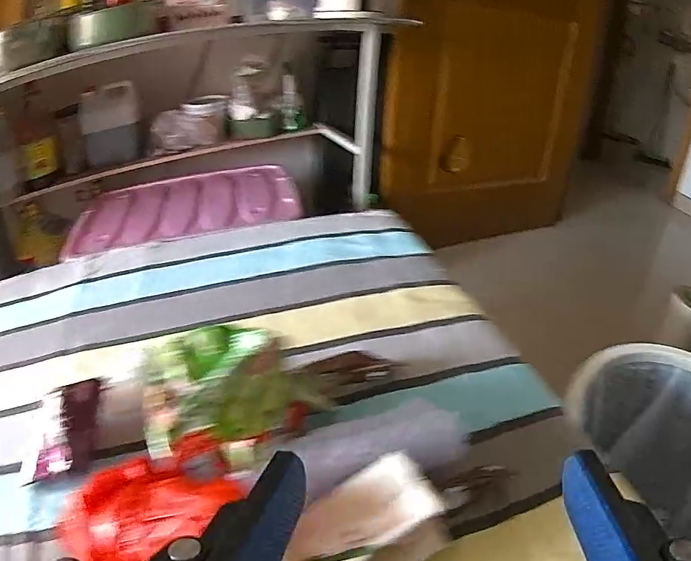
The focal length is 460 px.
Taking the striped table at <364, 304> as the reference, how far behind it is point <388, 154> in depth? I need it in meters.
0.90
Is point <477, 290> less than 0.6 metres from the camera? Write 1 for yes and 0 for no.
0
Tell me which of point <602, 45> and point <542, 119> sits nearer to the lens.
point <542, 119>
